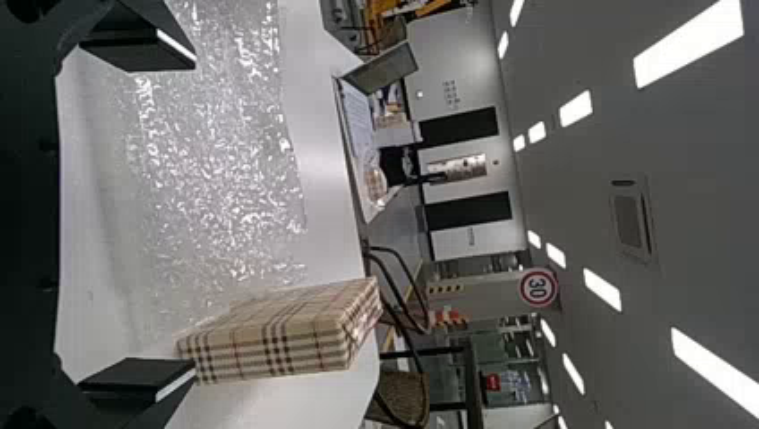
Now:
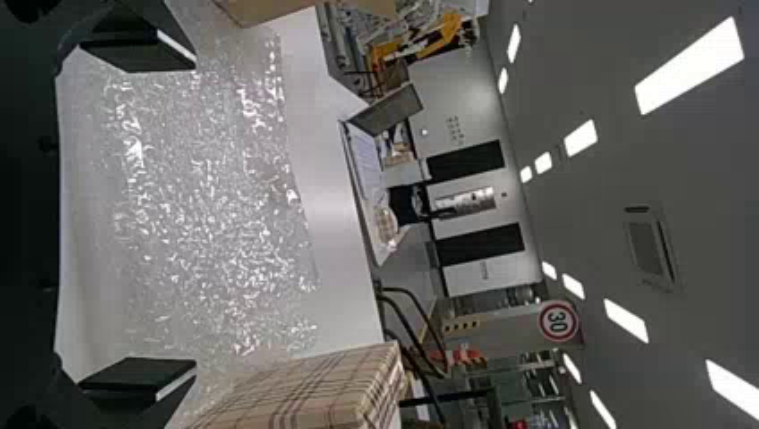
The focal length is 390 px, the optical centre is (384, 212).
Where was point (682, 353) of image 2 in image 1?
[651, 321]
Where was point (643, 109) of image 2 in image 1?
[640, 82]
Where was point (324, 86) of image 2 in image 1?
[320, 40]
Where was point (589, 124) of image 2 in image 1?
[585, 94]
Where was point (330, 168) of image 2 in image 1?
[322, 123]
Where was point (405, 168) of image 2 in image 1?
[397, 130]
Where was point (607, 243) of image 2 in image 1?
[592, 215]
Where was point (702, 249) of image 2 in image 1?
[680, 224]
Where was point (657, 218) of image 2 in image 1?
[642, 193]
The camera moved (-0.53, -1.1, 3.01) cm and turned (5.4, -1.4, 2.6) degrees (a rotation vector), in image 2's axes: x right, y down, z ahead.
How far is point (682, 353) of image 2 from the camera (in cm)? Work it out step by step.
In image 1: (651, 321)
Lens distortion: small
With the camera's turn undone = (651, 321) rotated by (-5.4, 1.4, -2.6) degrees = (680, 351)
Shift in x = 680 - 682 = -2 px, too small to triangulate
Depth ≈ 345.6 cm
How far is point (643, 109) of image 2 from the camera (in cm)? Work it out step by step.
In image 1: (640, 82)
Lens distortion: small
With the camera's turn undone = (640, 82) rotated by (-5.4, 1.4, -2.6) degrees = (641, 109)
Shift in x = 641 - 643 = -2 px, too small to triangulate
Depth ≈ 325.8 cm
